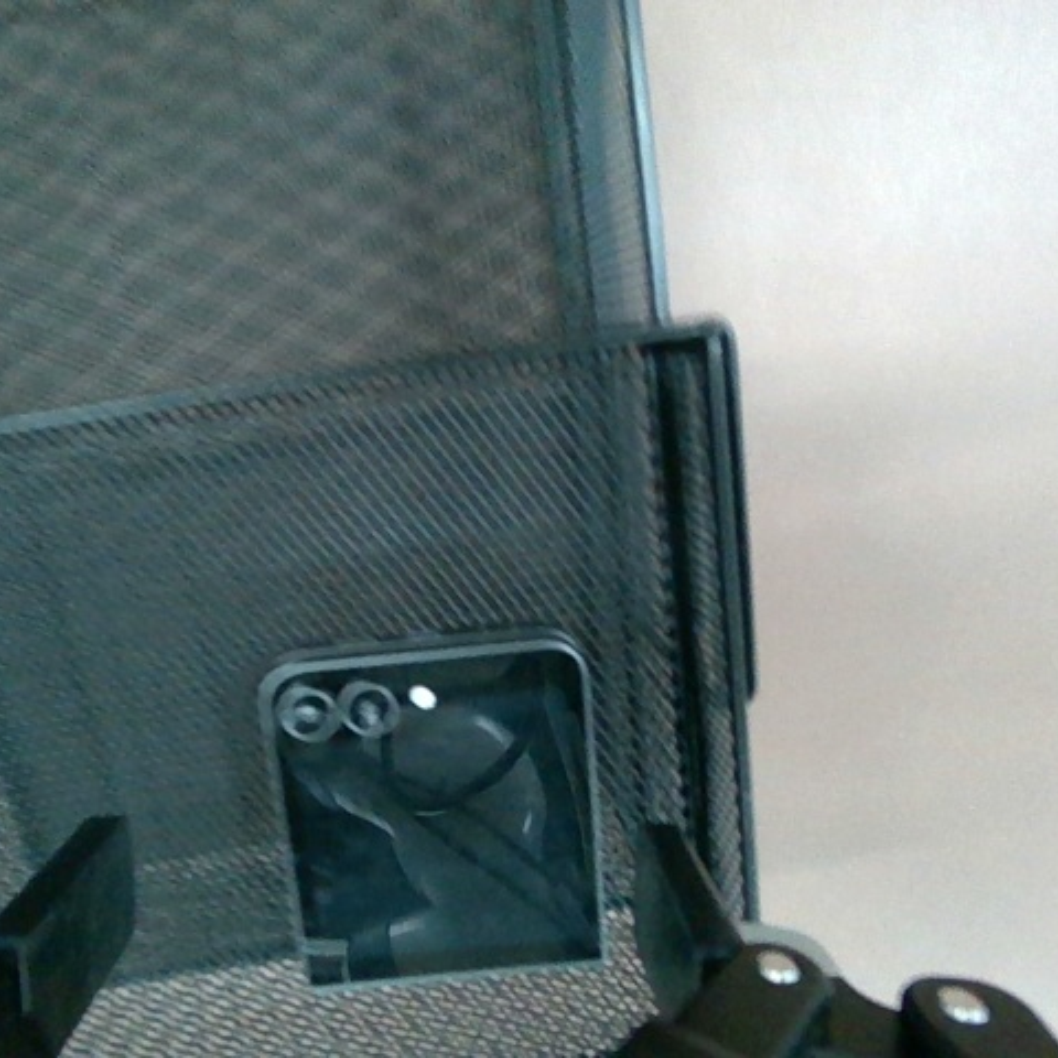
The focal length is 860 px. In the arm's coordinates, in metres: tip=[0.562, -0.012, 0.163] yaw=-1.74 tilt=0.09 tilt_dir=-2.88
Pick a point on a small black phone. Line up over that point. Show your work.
Small black phone: pixel (439, 814)
Going straight down, the gripper lands at: (394, 777)
Error right in the image ≈ 0.010 m
Error up in the image ≈ -0.009 m
Image right, in the arm's axes = (cos(yaw), sin(yaw)) = (cos(-1.74), sin(-1.74)) = (-0.168, -0.986)
Image up, in the arm's axes = (-sin(yaw), cos(yaw)) = (0.986, -0.168)
Move = error right × image right + error up × image up = 0.010 × (-0.168, -0.986) + (-0.009) × (0.986, -0.168) = (-0.011, -0.008) m
Target = tip + move = (0.562, -0.012) + (-0.011, -0.008) = (0.551, -0.020) m
Distance to move = √((-0.011)² + (-0.008)²) = 0.014 m
Lined up before moving (within 0.02 m)? 0.014 < 0.02, so yes
